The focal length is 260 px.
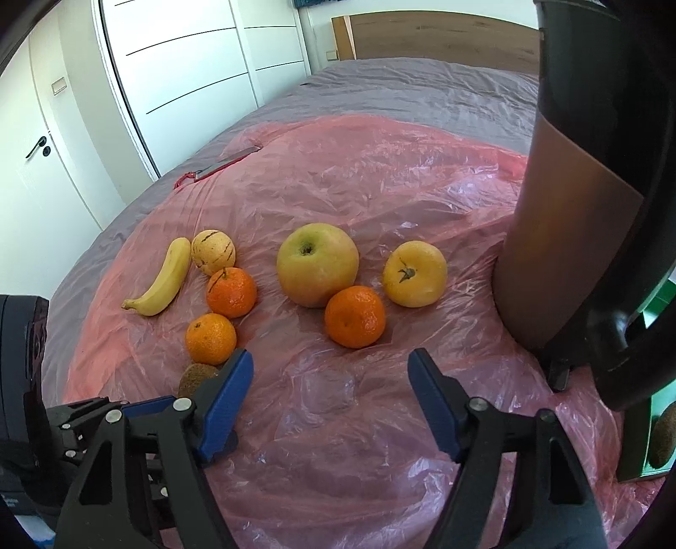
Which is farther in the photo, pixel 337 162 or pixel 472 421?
pixel 337 162

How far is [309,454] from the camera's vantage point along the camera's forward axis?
133 millimetres

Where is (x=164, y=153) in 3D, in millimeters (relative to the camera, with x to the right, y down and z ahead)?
(-655, -514, 787)

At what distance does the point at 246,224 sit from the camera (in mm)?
288

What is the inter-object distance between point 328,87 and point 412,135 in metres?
0.841

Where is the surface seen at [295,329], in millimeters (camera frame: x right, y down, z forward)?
(-27, 37, 204)

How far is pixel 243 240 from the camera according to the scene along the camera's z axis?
0.274 metres

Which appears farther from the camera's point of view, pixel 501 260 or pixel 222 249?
pixel 222 249

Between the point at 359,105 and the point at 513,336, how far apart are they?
0.665 metres

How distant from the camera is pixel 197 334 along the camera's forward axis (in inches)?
7.33

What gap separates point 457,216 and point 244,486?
28.4 cm

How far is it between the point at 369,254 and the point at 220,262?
14.6cm

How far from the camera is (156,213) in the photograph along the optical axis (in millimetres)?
375

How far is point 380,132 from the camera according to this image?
378 millimetres

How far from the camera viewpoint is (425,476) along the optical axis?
0.357ft

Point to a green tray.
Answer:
[631,448]

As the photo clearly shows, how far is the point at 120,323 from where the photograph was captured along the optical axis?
22.6 centimetres
